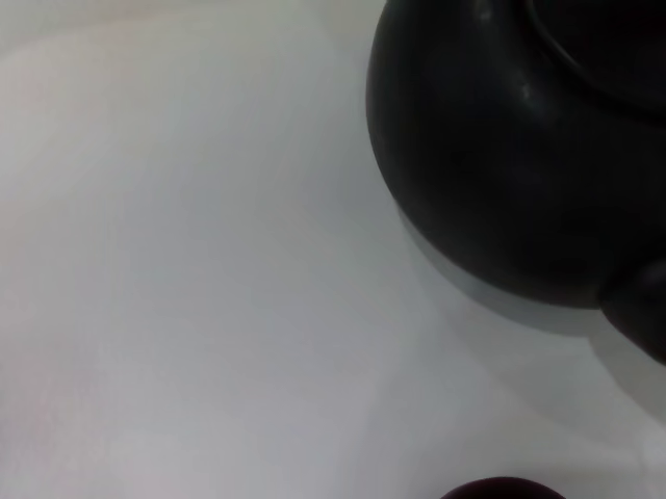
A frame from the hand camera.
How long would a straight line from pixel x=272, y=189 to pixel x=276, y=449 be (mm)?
approximately 89 mm

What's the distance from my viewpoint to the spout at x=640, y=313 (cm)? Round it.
approximately 16 cm

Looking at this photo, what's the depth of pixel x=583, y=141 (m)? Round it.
approximately 0.15 m

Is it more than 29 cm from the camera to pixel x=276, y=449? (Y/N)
N

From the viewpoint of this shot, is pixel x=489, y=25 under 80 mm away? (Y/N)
N

